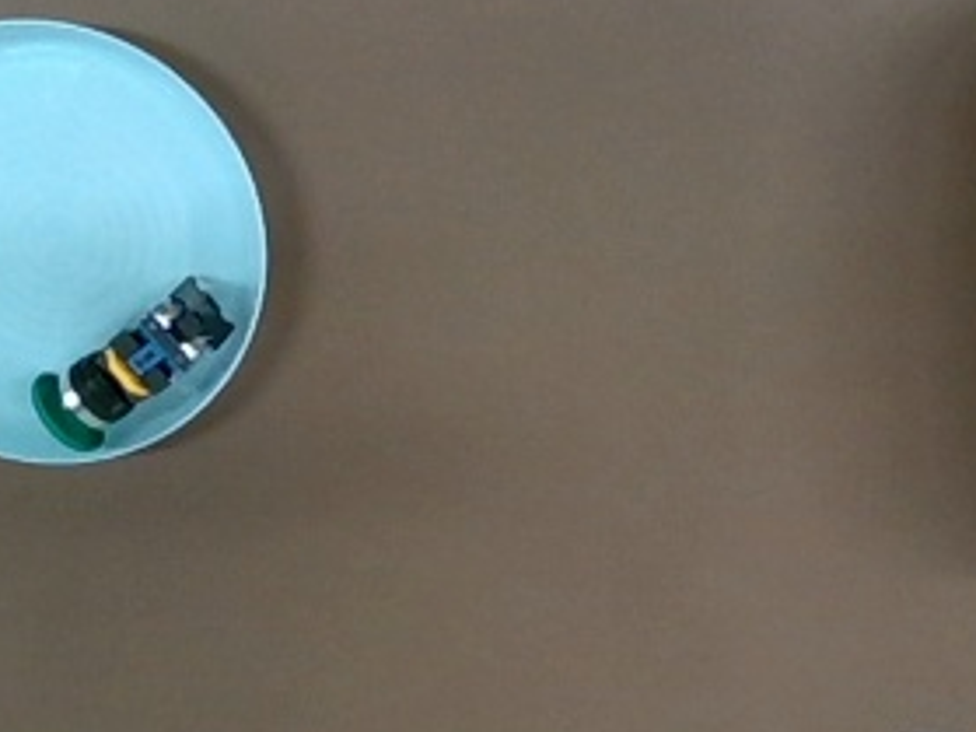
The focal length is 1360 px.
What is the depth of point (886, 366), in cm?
57.8
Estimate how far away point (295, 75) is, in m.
0.558
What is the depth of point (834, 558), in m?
0.594
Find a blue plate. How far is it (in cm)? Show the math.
Pixel: (29, 176)
Endpoints: (40, 22), (40, 464)
Apparent size = 464 - 22 = 442 px
True size ≈ 18.4 cm
Distance from the camera = focal length · true size / apparent size = 1360 · 18.4 / 442 = 56.6 cm
